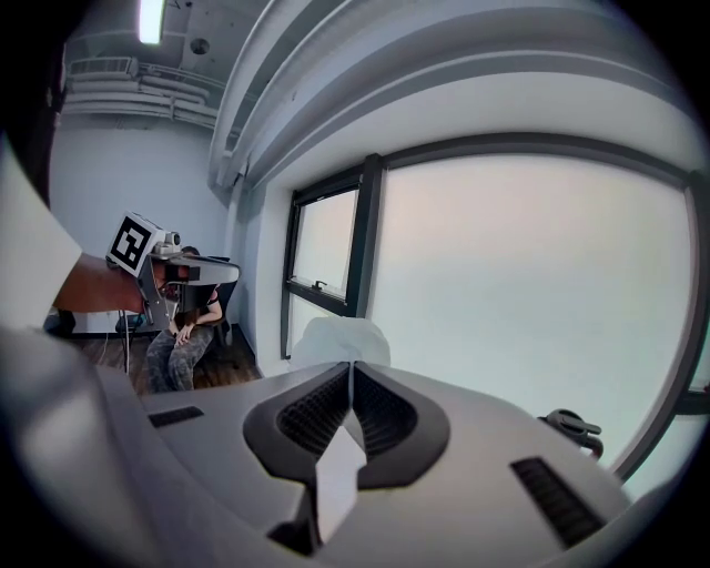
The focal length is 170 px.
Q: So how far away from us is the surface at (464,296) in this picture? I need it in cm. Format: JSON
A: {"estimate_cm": 59.9}
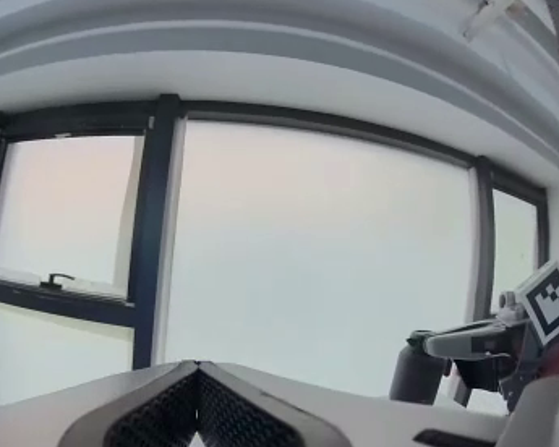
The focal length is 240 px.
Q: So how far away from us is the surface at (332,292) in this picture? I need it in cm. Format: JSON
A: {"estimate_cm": 103.1}
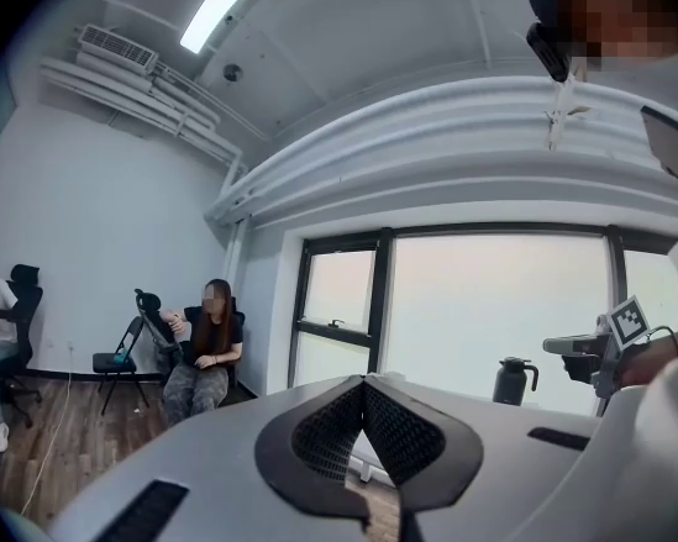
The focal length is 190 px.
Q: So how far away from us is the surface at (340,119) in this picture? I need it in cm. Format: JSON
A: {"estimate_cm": 81.0}
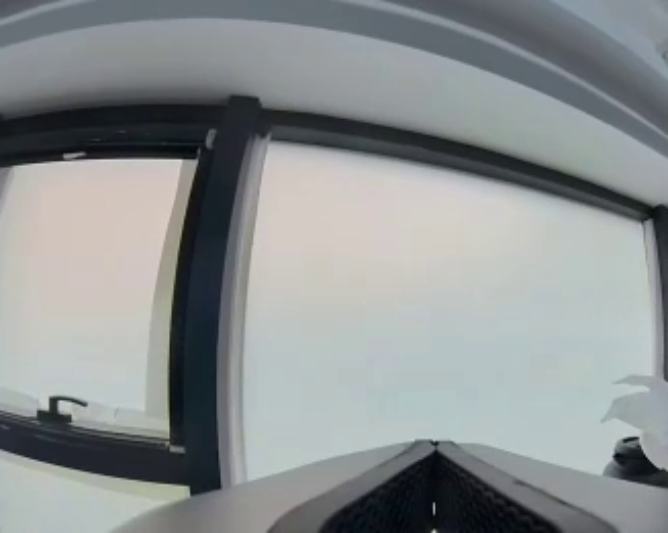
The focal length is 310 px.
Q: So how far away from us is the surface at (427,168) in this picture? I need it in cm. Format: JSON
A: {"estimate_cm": 88.6}
